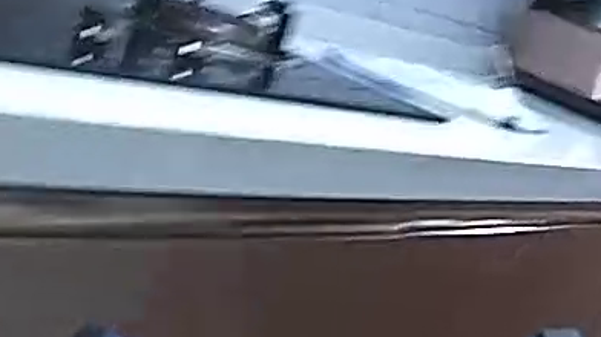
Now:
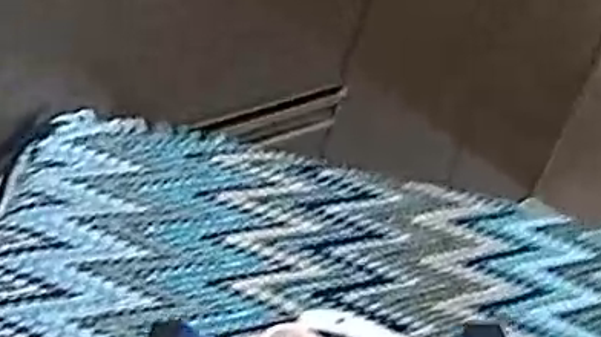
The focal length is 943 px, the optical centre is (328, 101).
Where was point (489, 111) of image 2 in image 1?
out of view
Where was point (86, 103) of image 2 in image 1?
out of view
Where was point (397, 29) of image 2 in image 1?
out of view
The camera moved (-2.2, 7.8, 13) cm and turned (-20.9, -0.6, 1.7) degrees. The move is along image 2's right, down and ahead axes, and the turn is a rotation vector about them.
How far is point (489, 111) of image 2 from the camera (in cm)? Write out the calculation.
In image 1: out of view, so can't triangulate
Depth by eye ≈ 109.9 cm
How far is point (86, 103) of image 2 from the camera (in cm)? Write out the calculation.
In image 1: out of view, so can't triangulate
Depth by eye ≈ 58.9 cm
